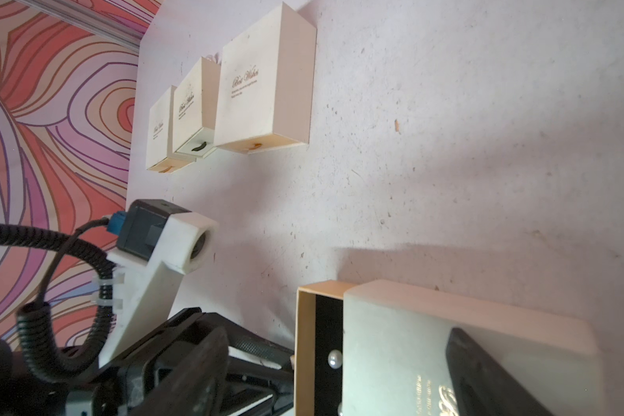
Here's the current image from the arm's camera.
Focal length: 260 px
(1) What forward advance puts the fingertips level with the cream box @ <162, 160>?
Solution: 26.7 cm.
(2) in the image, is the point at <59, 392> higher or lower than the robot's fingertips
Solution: Lower.
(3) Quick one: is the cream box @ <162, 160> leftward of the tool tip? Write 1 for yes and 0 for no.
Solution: 1
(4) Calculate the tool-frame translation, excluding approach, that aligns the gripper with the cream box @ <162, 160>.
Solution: 23.5 cm left, 3.4 cm down.
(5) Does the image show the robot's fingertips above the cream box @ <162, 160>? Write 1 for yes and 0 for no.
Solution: 0.
